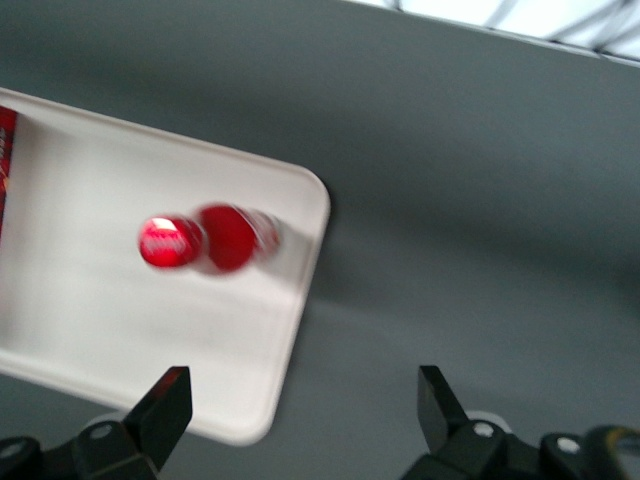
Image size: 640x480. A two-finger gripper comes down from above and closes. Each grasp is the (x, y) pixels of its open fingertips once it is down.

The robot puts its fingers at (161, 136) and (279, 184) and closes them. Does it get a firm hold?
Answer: No

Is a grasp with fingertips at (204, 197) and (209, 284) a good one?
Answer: Yes

